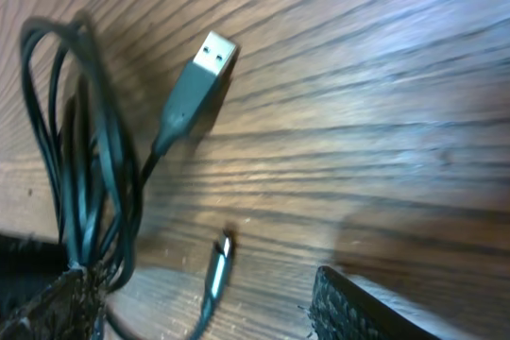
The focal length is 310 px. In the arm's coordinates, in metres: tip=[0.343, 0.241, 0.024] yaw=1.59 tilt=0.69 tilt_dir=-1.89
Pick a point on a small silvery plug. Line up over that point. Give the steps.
Small silvery plug: pixel (217, 264)
Going straight down, the gripper lands at: (264, 242)
Error right in the picture ~ -0.022 m
Error up in the picture ~ -0.018 m
Picture right, in the arm's axes = (cos(yaw), sin(yaw)) = (cos(1.59), sin(1.59)) = (-0.019, 1.000)
Picture up, in the arm's axes = (-sin(yaw), cos(yaw)) = (-1.000, -0.019)
Move = error right * picture right + error up * picture up = -0.022 * (-0.019, 1.000) + (-0.018) * (-1.000, -0.019) = (0.018, -0.022) m
New position = tip + move = (0.343, 0.241) + (0.018, -0.022) = (0.361, 0.219) m
Distance to move = sqrt(0.018**2 + (-0.022)**2) = 0.028 m
Lined up already (within 0.02 m)? 0.028 >= 0.02, so no
